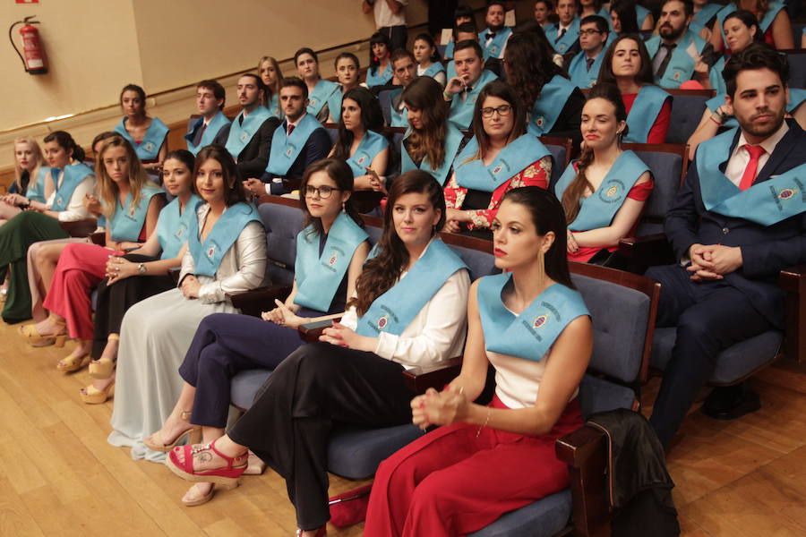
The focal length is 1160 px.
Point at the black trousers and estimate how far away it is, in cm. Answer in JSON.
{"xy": [316, 414], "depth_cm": 370.3}
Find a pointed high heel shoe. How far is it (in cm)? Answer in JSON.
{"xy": [167, 447], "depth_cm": 442.1}
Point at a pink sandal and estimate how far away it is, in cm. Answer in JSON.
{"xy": [206, 474], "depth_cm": 406.2}
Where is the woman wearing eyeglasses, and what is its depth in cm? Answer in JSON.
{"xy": [278, 325], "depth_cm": 428.8}
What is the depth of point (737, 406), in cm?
439.0
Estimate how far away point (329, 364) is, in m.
3.723
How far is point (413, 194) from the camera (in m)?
4.003
